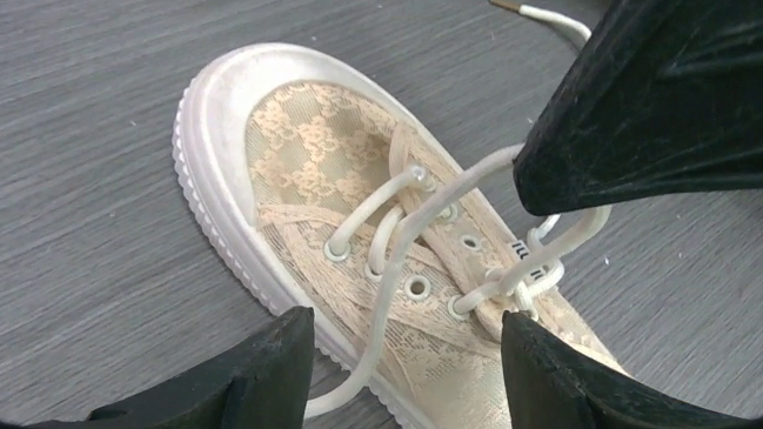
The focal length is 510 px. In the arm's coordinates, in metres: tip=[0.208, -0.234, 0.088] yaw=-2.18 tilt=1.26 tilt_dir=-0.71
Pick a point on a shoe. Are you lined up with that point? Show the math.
Shoe: at (340, 213)
Where the gripper would land if lowered vertically: (391, 337)
Offset right in the picture ≈ -0.019 m
Offset up in the picture ≈ 0.044 m
Picture right, in the arm's axes = (cos(yaw), sin(yaw)) = (cos(-2.18), sin(-2.18)) = (-0.572, -0.820)
Picture up, in the arm's axes = (-sin(yaw), cos(yaw)) = (0.820, -0.572)
Move = offset right * picture right + offset up * picture up = -0.019 * (-0.572, -0.820) + 0.044 * (0.820, -0.572) = (0.047, -0.010) m
Goal = tip + move = (0.208, -0.234) + (0.047, -0.010) = (0.255, -0.244) m
Distance to move = sqrt(0.047^2 + (-0.010)^2) = 0.048 m
Lined up (within 0.02 m)? 0.048 >= 0.02, so no
